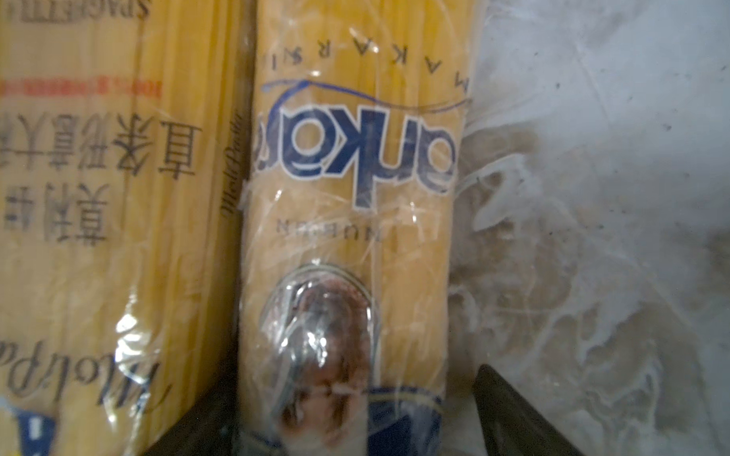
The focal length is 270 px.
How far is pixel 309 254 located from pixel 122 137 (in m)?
0.056

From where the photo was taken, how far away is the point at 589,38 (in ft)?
0.308

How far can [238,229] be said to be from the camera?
0.268 feet

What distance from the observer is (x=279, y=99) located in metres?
0.068

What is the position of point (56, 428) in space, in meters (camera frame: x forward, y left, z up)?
(0.066, 0.078, -0.048)

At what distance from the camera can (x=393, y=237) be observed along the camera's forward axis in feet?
0.218

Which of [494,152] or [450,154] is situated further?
[494,152]

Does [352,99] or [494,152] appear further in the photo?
[494,152]

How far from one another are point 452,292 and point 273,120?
77 millimetres

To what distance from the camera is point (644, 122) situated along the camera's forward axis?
9.4cm

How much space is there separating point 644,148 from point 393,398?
0.375 ft

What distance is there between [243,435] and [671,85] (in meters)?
0.170

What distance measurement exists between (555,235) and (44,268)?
153 millimetres

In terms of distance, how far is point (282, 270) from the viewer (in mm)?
68

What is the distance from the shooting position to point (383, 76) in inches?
2.61

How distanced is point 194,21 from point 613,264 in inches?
5.86

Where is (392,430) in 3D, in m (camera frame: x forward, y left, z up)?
(0.066, -0.007, -0.047)

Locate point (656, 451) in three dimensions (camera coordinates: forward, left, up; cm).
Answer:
(9.5, -10.2, -7.3)

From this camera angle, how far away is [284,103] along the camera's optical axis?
0.067 metres

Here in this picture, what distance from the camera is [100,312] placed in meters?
0.067

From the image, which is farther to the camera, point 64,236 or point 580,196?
point 580,196
